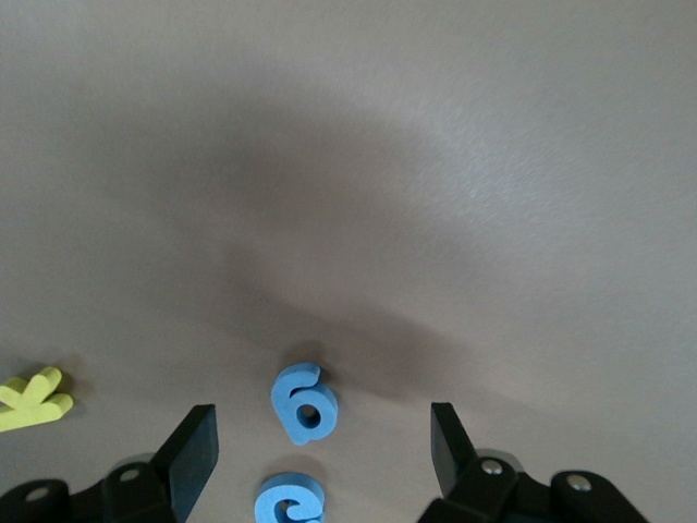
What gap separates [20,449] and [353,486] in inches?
6.06

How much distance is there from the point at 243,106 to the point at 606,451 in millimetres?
209

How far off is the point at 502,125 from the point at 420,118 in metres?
0.03

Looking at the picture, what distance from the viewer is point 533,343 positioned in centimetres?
17.3

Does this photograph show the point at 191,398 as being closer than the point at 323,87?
No

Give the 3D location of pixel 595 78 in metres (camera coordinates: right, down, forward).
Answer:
(0.087, -0.066, 0.149)

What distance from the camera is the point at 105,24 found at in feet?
0.49

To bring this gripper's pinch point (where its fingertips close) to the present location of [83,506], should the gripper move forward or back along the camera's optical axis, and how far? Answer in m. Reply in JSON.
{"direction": "back", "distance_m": 0.061}

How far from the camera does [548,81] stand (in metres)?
0.15

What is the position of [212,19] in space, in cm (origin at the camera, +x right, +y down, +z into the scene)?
(-4.9, -8.7, 14.9)

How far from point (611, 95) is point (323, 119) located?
4.10 inches

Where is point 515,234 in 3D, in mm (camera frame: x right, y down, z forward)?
(64, -11, 163)

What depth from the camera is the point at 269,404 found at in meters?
0.18

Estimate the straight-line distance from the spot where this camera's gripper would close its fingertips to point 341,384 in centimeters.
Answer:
1.9

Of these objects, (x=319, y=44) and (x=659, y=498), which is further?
(x=659, y=498)

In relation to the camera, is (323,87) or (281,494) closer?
(323,87)

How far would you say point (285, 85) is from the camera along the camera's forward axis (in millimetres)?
153

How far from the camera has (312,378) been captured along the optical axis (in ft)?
0.57

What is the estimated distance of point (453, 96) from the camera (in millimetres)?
152

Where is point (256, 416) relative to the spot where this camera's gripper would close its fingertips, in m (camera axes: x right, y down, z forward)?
(-0.031, 0.008, 0.021)

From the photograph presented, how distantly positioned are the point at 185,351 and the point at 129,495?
83 millimetres

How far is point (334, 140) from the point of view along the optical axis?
0.16m

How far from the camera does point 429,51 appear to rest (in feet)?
0.49

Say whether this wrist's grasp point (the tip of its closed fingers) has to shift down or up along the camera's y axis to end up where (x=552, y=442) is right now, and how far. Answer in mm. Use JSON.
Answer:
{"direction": "down", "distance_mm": 19}

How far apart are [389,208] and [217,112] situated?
0.07 metres
